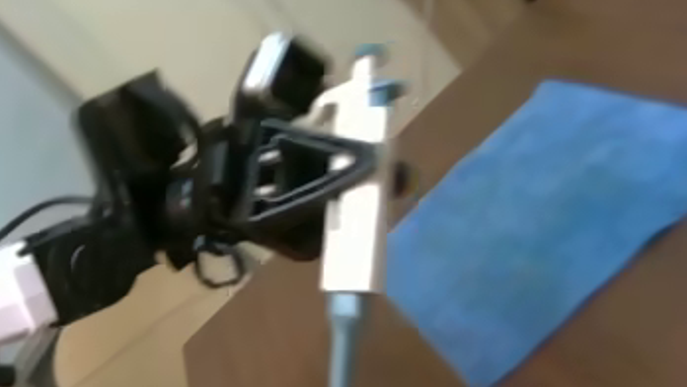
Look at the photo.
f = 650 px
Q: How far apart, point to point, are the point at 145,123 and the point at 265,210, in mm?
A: around 119 millimeters
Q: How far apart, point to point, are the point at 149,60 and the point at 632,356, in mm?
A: around 1457 millimeters
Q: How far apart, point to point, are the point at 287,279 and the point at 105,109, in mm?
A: around 553 millimeters
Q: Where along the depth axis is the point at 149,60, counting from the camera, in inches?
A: around 66 inches
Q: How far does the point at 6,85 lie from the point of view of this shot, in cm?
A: around 142 centimeters
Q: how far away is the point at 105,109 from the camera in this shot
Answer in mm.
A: around 420 millimeters
